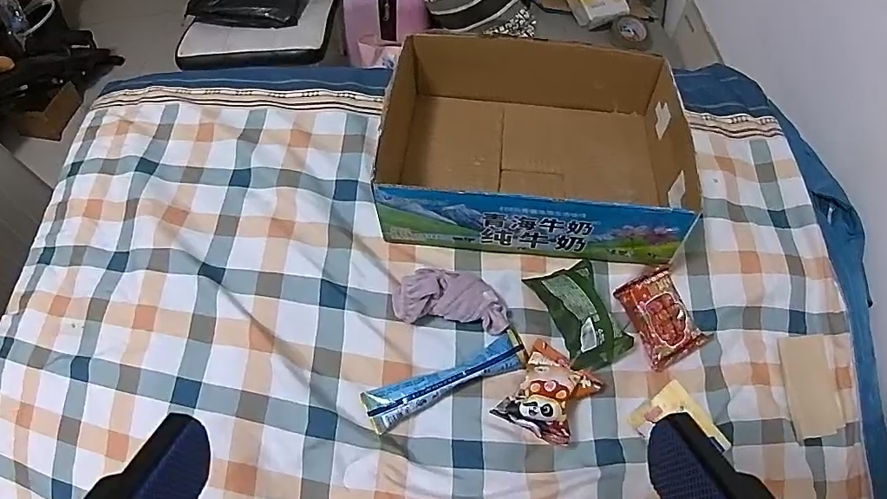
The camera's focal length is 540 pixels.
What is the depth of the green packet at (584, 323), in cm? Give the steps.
True size ≈ 10.9 cm
Edge pixels: (556, 271), (607, 364)
Size in pixels = √((607 − 556)² + (364 − 271)²) = 106 px
Distance = focal length × true size / size in pixels = 540 × 10.9 / 106 = 55.5 cm
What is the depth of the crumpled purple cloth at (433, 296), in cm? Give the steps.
True size ≈ 11.7 cm
Edge pixels: (392, 291), (507, 306)
Size in pixels = √((507 − 392)² + (306 − 291)²) = 116 px
Distance = focal length × true size / size in pixels = 540 × 11.7 / 116 = 54.5 cm
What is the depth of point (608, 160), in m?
0.64
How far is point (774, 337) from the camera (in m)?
0.53
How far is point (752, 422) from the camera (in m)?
0.48
